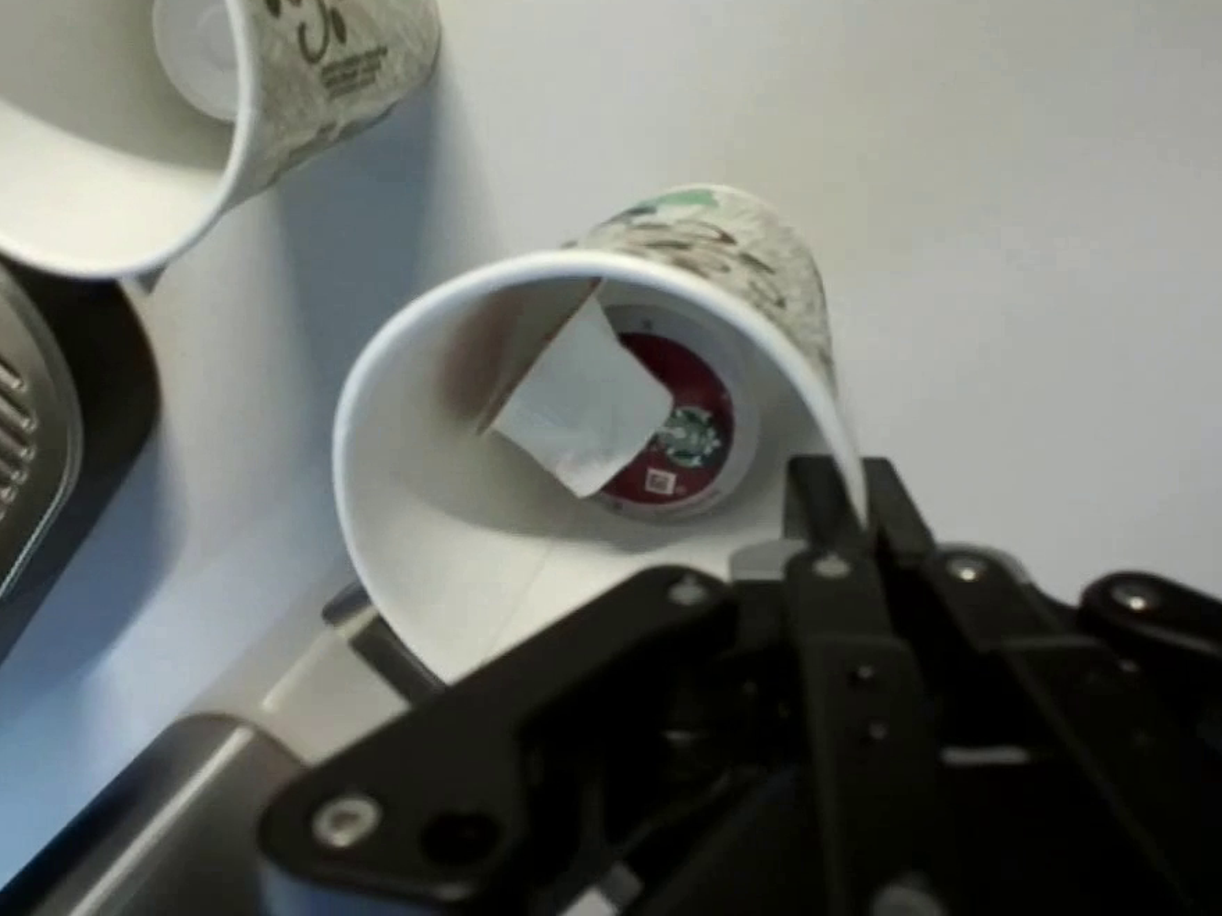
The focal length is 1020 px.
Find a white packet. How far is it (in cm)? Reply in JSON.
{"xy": [585, 401], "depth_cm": 20.8}
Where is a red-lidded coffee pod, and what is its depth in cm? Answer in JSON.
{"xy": [688, 438], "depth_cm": 22.0}
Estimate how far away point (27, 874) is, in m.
0.343
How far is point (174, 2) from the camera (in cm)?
23.3
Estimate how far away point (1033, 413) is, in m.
0.282
